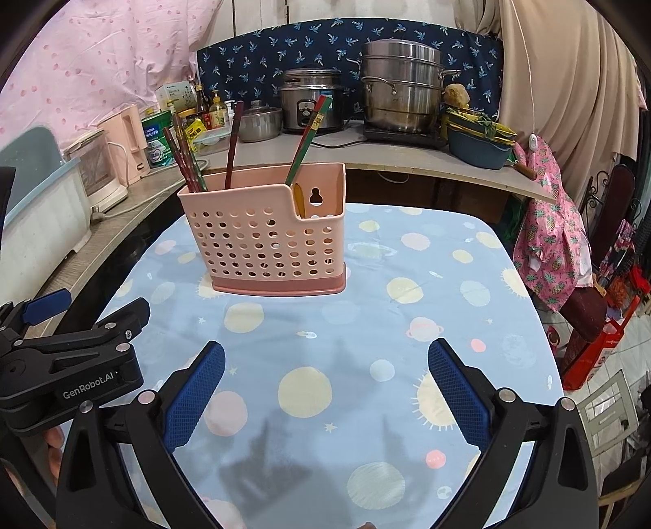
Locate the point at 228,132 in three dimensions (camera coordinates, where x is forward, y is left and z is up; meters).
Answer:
(0.726, 0.344, 0.490)

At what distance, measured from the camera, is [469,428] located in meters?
0.065

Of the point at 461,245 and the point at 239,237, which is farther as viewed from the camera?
the point at 461,245

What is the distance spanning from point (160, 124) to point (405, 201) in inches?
34.57

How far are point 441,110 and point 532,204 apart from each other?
478 millimetres

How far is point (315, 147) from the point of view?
0.701 m

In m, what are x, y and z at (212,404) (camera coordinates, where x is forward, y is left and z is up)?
(0.211, 0.116, -0.133)

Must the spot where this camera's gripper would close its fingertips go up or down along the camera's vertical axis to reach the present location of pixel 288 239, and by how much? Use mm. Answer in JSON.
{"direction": "up", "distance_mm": 72}

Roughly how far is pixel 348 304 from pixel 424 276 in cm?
11.7

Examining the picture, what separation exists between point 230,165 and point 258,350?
0.218m

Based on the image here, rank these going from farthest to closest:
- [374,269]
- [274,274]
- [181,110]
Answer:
[181,110] → [374,269] → [274,274]

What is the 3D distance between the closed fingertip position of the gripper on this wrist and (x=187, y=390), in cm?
7.6

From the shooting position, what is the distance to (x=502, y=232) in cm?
77.2

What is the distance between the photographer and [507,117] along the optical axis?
70.9 cm

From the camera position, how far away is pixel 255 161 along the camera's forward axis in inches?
25.03

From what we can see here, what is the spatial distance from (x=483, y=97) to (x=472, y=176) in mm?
570

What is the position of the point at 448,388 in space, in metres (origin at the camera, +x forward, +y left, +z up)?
(0.086, -0.049, -0.046)

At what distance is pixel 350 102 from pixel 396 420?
1.204 metres

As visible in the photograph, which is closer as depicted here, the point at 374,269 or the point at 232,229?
the point at 232,229

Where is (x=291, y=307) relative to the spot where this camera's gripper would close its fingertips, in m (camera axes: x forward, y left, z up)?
(0.173, 0.044, -0.004)

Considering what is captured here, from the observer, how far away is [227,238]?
26.9cm

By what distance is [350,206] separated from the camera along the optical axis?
0.480 metres

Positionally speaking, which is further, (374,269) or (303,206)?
(374,269)

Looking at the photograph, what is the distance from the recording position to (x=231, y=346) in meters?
0.263

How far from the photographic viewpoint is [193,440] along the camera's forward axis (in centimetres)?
18.1

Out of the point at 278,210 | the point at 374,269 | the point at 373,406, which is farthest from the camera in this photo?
the point at 374,269

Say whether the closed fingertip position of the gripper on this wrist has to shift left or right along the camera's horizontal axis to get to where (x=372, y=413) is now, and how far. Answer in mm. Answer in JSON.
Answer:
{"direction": "right", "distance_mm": 40}
